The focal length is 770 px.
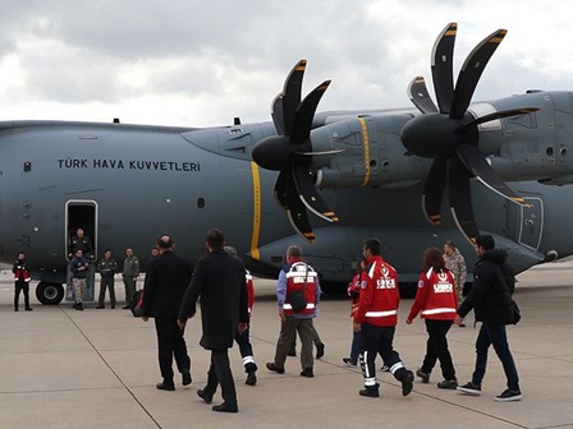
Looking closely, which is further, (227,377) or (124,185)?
(124,185)

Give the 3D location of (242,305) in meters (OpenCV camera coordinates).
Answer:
(-0.40, 0.84, 7.02)

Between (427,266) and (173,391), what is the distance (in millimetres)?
2801

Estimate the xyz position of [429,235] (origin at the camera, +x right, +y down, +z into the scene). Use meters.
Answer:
(3.49, 0.52, 18.82)

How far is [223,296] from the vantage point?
6735 mm

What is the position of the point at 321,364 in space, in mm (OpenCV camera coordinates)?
(416, 1777, 9070)

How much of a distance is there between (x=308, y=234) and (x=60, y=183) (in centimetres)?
556

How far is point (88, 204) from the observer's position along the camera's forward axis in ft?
55.1

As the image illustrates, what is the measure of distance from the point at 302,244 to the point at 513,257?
5.59m

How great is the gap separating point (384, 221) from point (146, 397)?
12.3 metres

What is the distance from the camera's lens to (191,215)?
17469mm

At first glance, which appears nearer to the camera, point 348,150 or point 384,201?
point 348,150

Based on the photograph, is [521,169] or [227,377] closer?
[227,377]

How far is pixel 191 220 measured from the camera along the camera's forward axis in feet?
57.3

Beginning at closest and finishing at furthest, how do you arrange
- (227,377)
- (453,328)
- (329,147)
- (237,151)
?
(227,377) → (453,328) → (329,147) → (237,151)

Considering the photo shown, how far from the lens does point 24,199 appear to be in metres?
16.5

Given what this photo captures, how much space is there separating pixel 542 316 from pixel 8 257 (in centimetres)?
1121

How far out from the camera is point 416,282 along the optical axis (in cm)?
1891

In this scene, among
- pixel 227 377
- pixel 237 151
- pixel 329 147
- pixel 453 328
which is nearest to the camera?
pixel 227 377

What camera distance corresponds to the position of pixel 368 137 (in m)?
15.6

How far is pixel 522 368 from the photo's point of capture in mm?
8572

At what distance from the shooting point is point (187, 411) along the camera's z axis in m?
6.46

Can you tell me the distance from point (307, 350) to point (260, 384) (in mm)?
723
